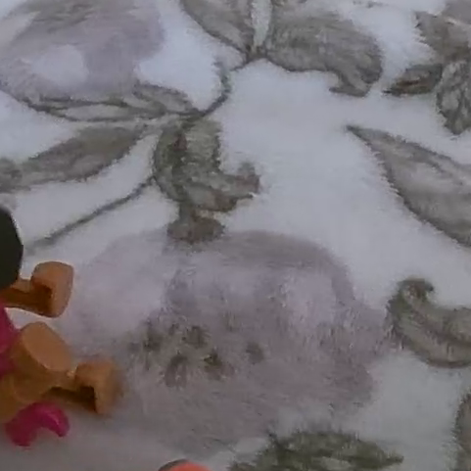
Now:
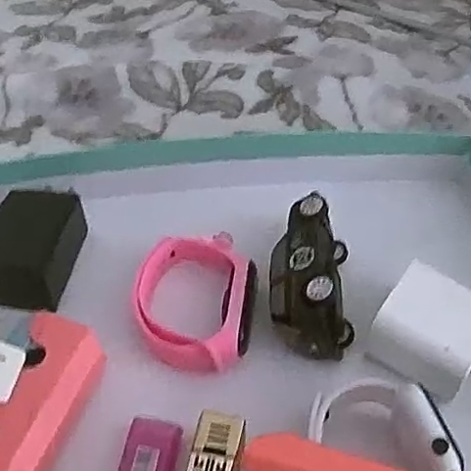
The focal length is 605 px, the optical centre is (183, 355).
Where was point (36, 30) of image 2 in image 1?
out of view
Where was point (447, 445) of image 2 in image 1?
out of view
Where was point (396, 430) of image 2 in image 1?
out of view
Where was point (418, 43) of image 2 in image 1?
out of view
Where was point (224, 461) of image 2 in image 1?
out of view
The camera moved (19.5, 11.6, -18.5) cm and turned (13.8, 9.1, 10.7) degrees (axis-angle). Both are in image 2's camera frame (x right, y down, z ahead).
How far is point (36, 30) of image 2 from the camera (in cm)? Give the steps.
Same point in image 1: out of view, so can't triangulate
Depth by eye: about 41.1 cm
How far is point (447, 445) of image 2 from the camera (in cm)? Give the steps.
Same point in image 1: out of view, so can't triangulate
Depth by eye: about 17.8 cm
